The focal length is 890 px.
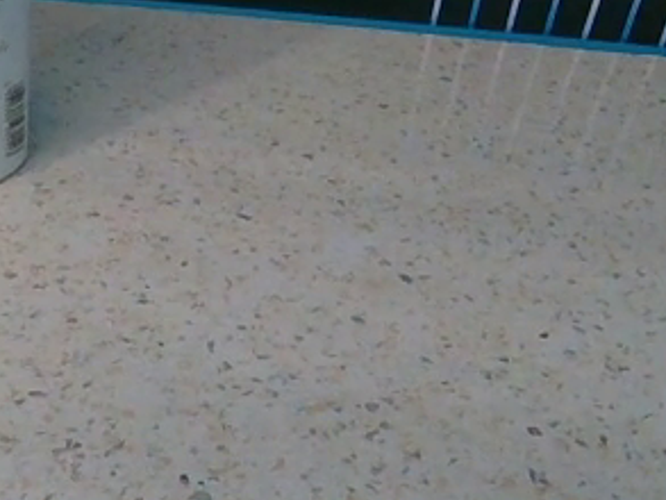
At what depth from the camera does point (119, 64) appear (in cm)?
38.1

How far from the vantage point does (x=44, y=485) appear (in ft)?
0.664

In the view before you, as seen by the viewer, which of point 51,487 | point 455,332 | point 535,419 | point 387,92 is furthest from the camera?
point 387,92

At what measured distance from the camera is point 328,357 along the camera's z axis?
252 millimetres

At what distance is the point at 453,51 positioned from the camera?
16.69 inches

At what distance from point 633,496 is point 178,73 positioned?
0.246 m

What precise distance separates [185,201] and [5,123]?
65 mm

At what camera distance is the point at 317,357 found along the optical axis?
0.252 meters

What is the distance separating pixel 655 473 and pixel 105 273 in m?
0.162

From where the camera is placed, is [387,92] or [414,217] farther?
[387,92]

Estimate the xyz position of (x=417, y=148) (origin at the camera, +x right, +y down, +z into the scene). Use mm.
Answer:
(30, -37, 352)

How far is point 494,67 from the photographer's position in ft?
1.363

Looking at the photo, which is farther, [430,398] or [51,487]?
[430,398]

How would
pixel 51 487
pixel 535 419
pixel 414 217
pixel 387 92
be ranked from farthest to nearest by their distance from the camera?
pixel 387 92
pixel 414 217
pixel 535 419
pixel 51 487

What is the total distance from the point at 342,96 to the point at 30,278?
164 millimetres

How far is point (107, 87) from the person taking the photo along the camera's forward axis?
36.4 centimetres

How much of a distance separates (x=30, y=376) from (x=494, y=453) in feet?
0.406

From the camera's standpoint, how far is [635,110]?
39.7cm

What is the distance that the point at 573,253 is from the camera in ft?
1.014

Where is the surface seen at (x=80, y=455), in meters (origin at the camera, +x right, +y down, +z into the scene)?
(-0.062, 0.051, 0.211)

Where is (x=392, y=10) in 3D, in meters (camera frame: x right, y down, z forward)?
(0.027, -0.118, 0.472)

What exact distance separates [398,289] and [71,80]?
6.78 inches

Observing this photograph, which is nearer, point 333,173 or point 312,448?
point 312,448
